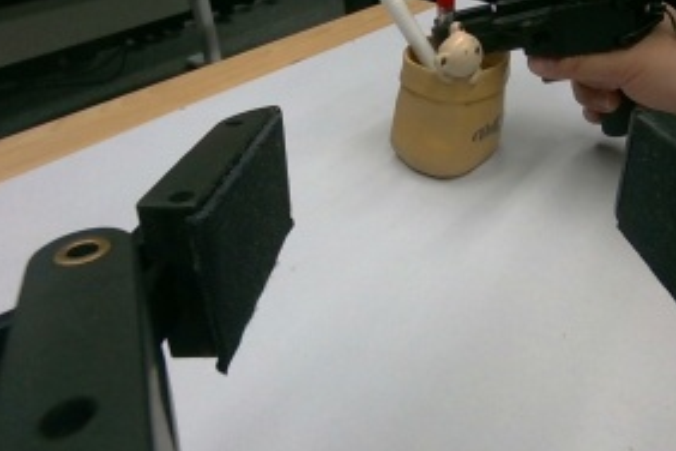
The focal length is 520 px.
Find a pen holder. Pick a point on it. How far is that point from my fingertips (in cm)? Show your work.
Where the fingertips would meet: pixel (462, 175), depth ≈ 11.2 cm
Pen holder: pixel (447, 118), depth ≈ 34.0 cm
Ahead = object depth - fingertip depth = 34.0 - 11.2 = 22.8 cm
Right of the fingertips ≈ 1.0 cm
Down from the fingertips ≈ -3.3 cm
Straight-line distance = sqrt(ahead^2 + right^2 + down^2) = sqrt(22.8^2 + 1.0^2 + (-3.3)^2) = 23.1 cm
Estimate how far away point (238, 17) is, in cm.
241.7
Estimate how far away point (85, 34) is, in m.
1.625
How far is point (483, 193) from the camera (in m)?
0.355
